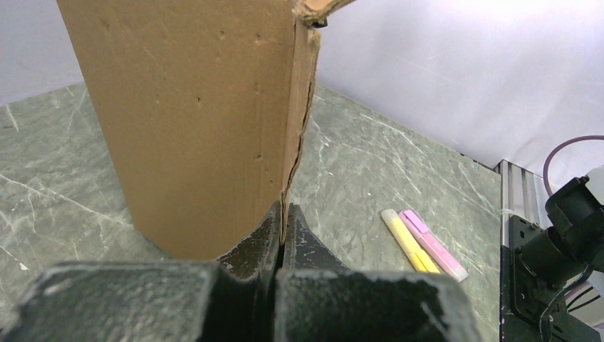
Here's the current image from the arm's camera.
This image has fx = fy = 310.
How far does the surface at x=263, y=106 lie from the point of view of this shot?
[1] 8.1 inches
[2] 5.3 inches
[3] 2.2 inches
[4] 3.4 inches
2
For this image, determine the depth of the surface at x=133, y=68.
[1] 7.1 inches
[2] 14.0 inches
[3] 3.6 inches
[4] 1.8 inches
1
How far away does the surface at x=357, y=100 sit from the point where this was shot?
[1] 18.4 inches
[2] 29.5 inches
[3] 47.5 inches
2
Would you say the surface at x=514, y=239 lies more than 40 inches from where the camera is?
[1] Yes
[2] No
2
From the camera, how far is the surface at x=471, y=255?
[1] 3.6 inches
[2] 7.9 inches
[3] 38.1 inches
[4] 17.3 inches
4
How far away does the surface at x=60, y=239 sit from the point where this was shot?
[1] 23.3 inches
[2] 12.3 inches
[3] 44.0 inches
2
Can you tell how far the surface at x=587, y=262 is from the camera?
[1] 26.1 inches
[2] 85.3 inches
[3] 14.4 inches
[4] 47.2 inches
3
